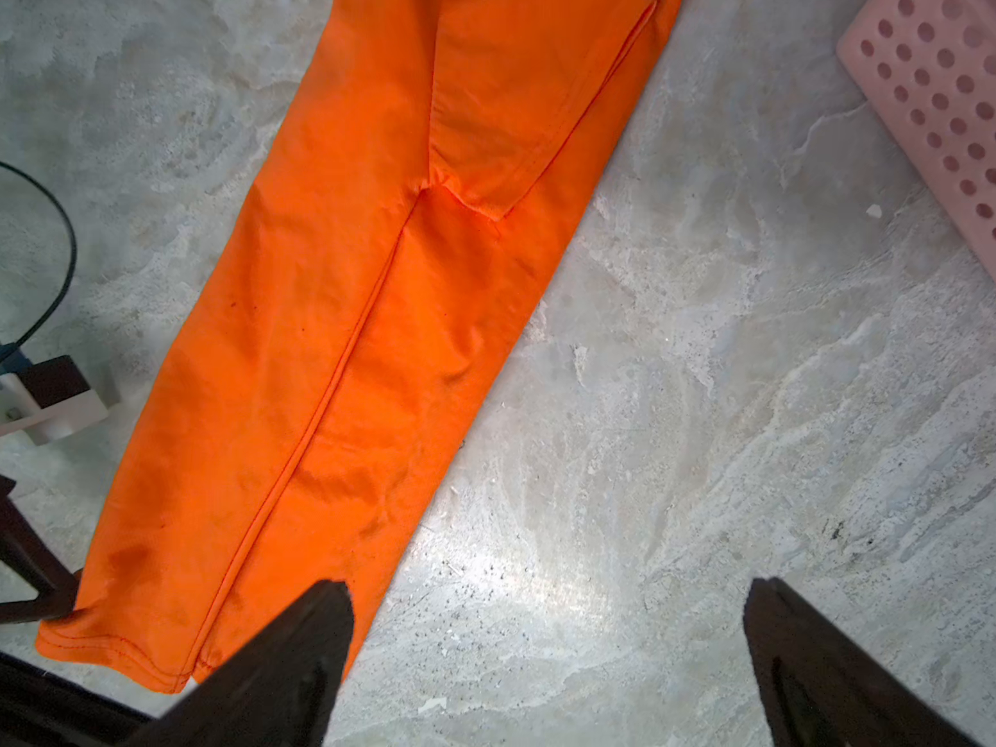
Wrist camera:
Report the horizontal and vertical correction that brings the gripper in line with the pink perforated plastic basket at (980, 163). A rough figure will do.
=> right by 21 centimetres and up by 7 centimetres
From the fingertips, how far forward (along the gripper axis) is the pink perforated plastic basket at (980, 163)? A rough figure will do.
=> 16 centimetres
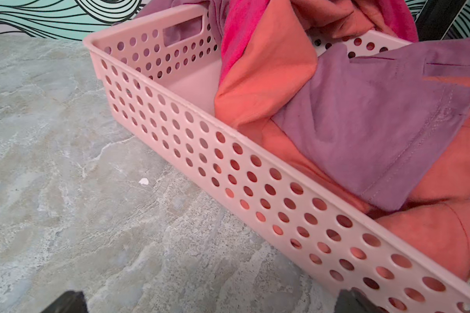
From the fingertips, how far forward (along the gripper axis) is the pink basket at (230, 167)? A rough figure will do.
=> 10 centimetres
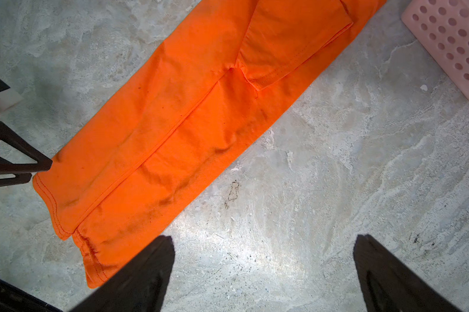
From the fingertips, how far forward (along the gripper axis) is the pink basket at (462, 50)? A rough figure will do.
=> 17 centimetres
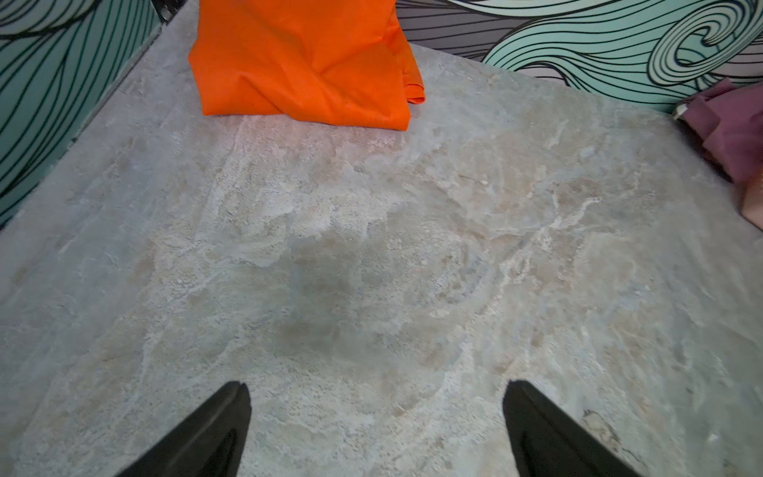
From the fingertips, how far forward (along the gripper axis) is the t-shirt at (305, 62)? A rough figure will do.
=> 25 centimetres
